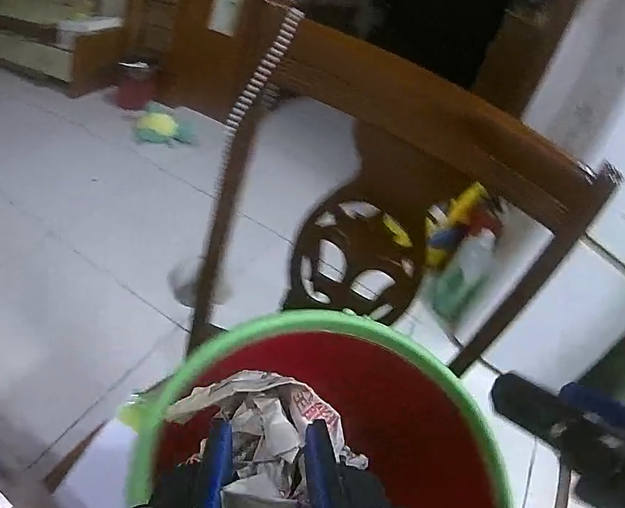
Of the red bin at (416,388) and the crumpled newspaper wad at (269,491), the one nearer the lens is the crumpled newspaper wad.
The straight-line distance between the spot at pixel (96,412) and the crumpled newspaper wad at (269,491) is 104 centimetres.
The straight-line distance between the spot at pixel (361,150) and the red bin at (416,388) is 27 centimetres.
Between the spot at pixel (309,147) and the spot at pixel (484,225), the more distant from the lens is the spot at pixel (309,147).
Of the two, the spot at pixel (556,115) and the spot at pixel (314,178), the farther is the spot at pixel (314,178).
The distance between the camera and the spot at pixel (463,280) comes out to 156 centimetres.
